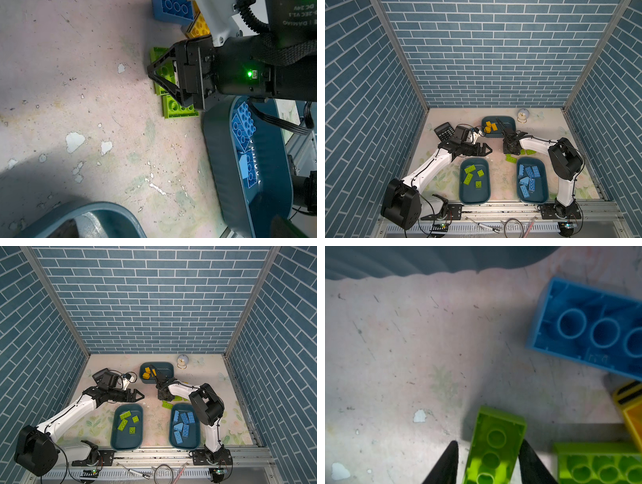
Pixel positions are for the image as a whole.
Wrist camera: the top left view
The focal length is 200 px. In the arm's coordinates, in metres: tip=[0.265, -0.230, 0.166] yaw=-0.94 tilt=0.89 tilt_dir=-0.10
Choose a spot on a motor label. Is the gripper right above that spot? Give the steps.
Motor label: pixel (308, 10)
Spot straight below the gripper: (78, 179)
Gap right in the picture ≈ 0.065 m
Gap up in the picture ≈ 0.107 m
Picture right, in the arm's axes = (cos(yaw), sin(yaw)) = (cos(-0.94), sin(-0.94)) = (0.590, -0.808)
Picture up, in the arm's axes = (-sin(yaw), cos(yaw)) = (0.808, 0.590)
Move = gap right * picture right + gap up * picture up = 0.065 * (0.590, -0.808) + 0.107 * (0.808, 0.590) = (0.125, 0.011) m
Target = tip + move = (0.265, -0.230) + (0.125, 0.011) = (0.390, -0.219) m
Length of the move = sqrt(0.125^2 + 0.011^2) = 0.125 m
Lined up (within 0.02 m)? 0.125 >= 0.02, so no
